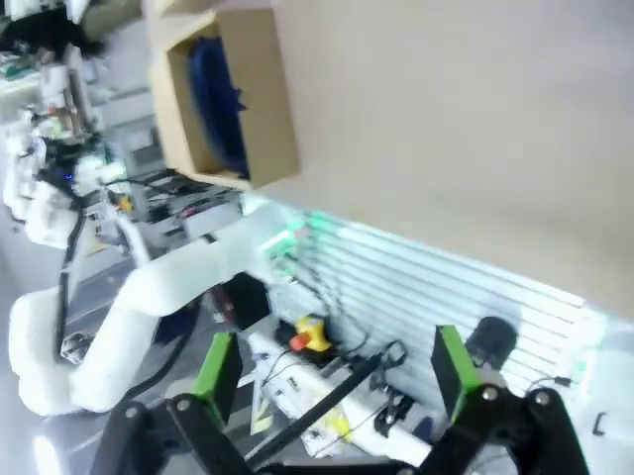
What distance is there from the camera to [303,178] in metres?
0.509

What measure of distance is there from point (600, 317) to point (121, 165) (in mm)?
2292

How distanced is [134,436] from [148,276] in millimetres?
611

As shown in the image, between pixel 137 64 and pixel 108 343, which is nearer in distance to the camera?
pixel 108 343

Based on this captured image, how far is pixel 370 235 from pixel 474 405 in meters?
0.569

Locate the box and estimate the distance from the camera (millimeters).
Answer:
(272, 98), 441 millimeters

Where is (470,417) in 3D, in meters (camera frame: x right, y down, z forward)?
(0.043, 0.049, 0.086)

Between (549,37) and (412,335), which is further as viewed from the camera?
(412,335)

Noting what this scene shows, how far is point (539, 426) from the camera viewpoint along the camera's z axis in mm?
77

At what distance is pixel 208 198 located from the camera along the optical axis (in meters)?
2.452

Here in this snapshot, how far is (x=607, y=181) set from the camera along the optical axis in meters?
0.221

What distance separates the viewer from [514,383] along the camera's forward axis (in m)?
0.523

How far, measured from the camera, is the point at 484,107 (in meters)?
0.280

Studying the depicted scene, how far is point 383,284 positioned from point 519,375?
312mm

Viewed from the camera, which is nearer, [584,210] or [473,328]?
[584,210]

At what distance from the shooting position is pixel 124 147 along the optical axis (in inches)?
73.32

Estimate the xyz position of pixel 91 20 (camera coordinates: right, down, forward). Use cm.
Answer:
(-120.2, -119.1, 135.1)

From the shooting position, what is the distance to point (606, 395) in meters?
0.299
